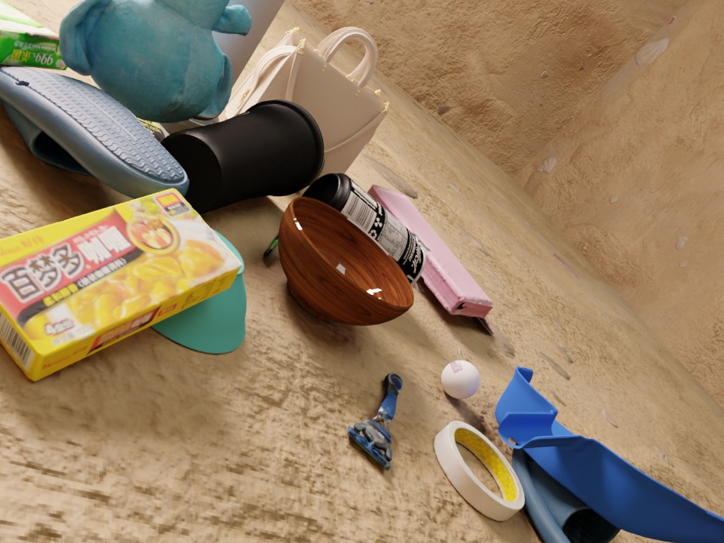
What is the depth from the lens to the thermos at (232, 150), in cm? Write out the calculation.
Edge pixels: (185, 196), (324, 147)
Real span across the line of sight ≈ 14.7 cm
Span in pixels = √((324 - 185)² + (196 - 147)²) = 147 px
Focal length ≈ 690 px
Depth = focal length × real span / span in pixels = 690 × 14.7 / 147 = 69.0 cm
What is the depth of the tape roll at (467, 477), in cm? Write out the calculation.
Edge pixels: (444, 427), (512, 515)
Real span across the line of sight ≈ 10.0 cm
Span in pixels = √((512 - 444)² + (515 - 427)²) = 111 px
Depth = focal length × real span / span in pixels = 690 × 10.0 / 111 = 62.2 cm
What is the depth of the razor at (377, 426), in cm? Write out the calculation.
Edge pixels: (394, 372), (380, 466)
Real span across the line of sight ≈ 8.0 cm
Span in pixels = √((394 - 380)² + (466 - 372)²) = 95 px
Depth = focal length × real span / span in pixels = 690 × 8.0 / 95 = 58.1 cm
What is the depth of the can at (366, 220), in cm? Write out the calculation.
Edge pixels: (317, 179), (423, 264)
Real span across the line of sight ≈ 15.1 cm
Span in pixels = √((423 - 317)² + (264 - 179)²) = 136 px
Depth = focal length × real span / span in pixels = 690 × 15.1 / 136 = 76.6 cm
